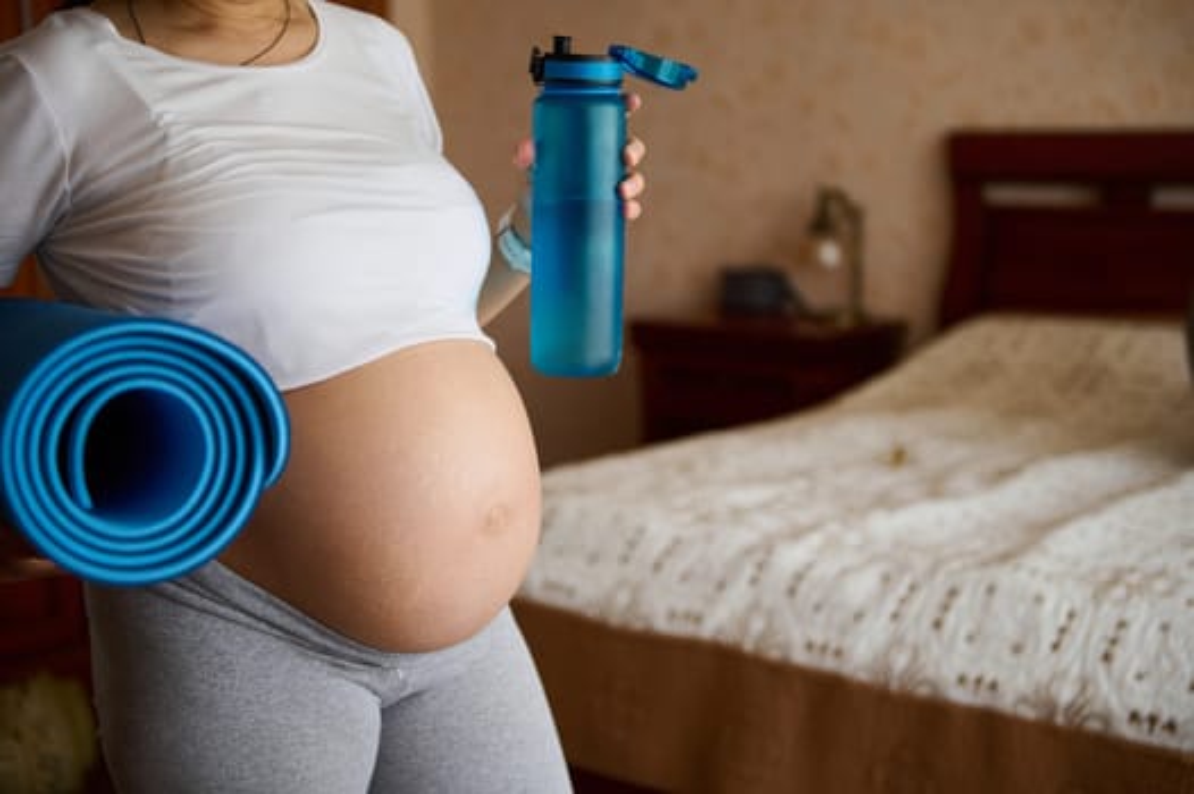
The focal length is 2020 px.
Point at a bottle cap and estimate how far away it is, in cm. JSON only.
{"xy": [654, 66], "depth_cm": 146.0}
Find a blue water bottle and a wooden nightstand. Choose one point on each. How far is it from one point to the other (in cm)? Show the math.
Blue water bottle: at (582, 200), depth ≈ 145.0 cm
Wooden nightstand: at (750, 368), depth ≈ 405.5 cm
Offset across the image ≈ 32.9 cm
Depth offset = 405.5 − 145.0 = 260.5 cm
Distance = √(offset across the image² + depth offset²) = √(32.9² + 260.5²) = 262.6 cm
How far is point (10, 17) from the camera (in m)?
3.17
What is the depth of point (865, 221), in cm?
425.0
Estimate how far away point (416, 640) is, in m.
1.42
